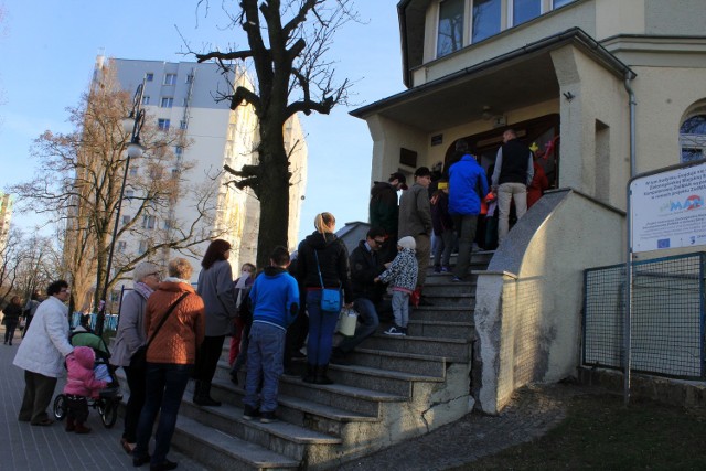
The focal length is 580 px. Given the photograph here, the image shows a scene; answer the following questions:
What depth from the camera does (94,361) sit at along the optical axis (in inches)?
287

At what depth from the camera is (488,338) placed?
6129mm

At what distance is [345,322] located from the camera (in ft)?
21.7

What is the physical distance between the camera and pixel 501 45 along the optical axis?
490 inches

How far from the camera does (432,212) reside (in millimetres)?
9000

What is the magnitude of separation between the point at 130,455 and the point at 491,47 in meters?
10.6

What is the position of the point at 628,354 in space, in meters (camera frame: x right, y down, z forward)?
(2.93, 1.27, 6.16)

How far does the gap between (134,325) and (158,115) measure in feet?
203

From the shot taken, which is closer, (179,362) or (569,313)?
(179,362)

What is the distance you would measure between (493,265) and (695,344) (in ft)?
7.72

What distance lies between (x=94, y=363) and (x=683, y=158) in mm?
10420

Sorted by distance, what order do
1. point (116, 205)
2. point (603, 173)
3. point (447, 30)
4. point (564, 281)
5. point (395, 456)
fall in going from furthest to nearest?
point (116, 205) → point (447, 30) → point (603, 173) → point (564, 281) → point (395, 456)

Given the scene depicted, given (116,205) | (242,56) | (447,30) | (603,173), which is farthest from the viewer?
(116,205)

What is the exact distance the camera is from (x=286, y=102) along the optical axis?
11.2 m

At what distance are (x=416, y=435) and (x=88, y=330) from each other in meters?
4.87

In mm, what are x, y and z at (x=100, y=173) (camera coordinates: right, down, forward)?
(-12980, -3181, 29797)

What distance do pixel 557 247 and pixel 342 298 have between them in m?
2.92

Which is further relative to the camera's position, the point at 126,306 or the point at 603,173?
the point at 603,173

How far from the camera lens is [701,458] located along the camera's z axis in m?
4.67

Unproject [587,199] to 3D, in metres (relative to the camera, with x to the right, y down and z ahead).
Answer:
(3.26, -0.51, 8.05)

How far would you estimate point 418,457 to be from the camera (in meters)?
5.34

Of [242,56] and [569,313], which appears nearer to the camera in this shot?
[569,313]

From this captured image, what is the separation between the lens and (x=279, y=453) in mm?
5270
